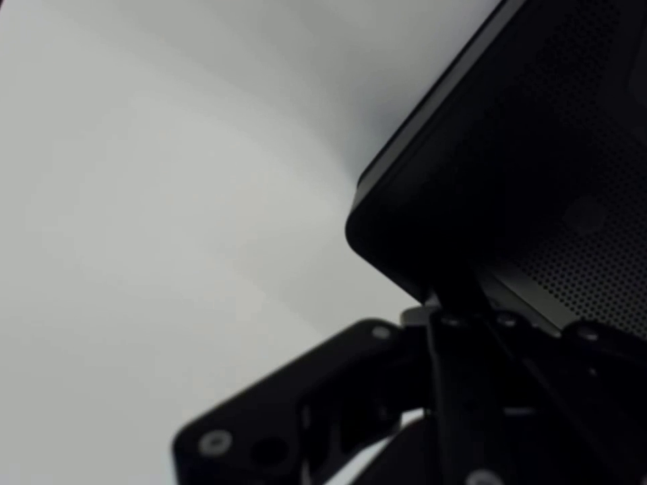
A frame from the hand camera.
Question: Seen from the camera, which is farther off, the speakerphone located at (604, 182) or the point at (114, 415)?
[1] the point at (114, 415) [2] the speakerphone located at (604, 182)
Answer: [1]

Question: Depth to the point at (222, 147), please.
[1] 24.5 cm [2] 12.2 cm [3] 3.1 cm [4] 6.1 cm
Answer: [1]

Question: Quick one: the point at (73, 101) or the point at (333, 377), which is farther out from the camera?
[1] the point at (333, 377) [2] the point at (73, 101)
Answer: [2]

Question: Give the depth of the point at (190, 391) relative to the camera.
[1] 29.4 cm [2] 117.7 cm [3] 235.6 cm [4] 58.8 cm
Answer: [1]

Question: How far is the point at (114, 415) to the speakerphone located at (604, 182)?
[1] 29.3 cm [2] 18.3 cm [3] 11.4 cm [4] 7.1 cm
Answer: [1]

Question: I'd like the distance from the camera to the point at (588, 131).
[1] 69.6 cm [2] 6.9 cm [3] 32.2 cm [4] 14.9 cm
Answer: [4]

